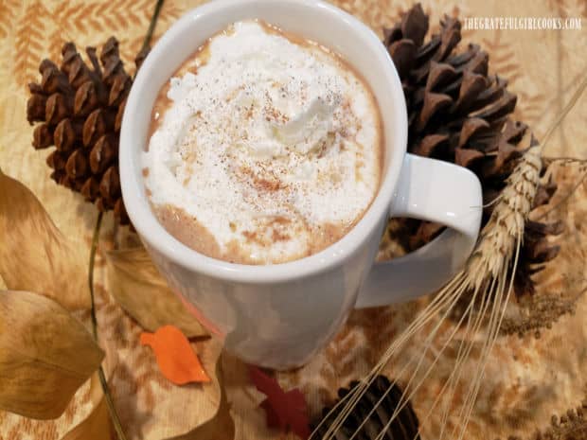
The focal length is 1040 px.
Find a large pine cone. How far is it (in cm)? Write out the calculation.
Position in the image: (460, 126)
Edge pixels: (412, 9), (531, 290)
Size in the image = sqrt((531 - 412)^2 + (290 - 9)^2) = 305 px
Actual size ≈ 11.5 cm
Distance from the camera = focal length * actual size / size in the image = 1040 * 11.5 / 305 = 39.2 cm
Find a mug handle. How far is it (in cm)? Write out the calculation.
Position in the image: (444, 251)
Edge pixels: (395, 302), (457, 166)
Size in the image = sqrt((457 - 395)^2 + (302 - 166)^2) = 149 px
Actual size ≈ 4.9 cm
Distance from the camera = focal length * actual size / size in the image = 1040 * 4.9 / 149 = 34.2 cm
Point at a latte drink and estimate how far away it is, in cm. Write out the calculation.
Position in the image: (263, 148)
Edge pixels: (174, 235), (346, 64)
Size in the image = sqrt((346 - 174)^2 + (235 - 64)^2) = 243 px
Actual size ≈ 7.8 cm
Distance from the camera = focal length * actual size / size in the image = 1040 * 7.8 / 243 = 33.4 cm
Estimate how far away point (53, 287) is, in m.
0.390
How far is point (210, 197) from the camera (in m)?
0.329
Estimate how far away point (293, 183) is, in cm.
33.2
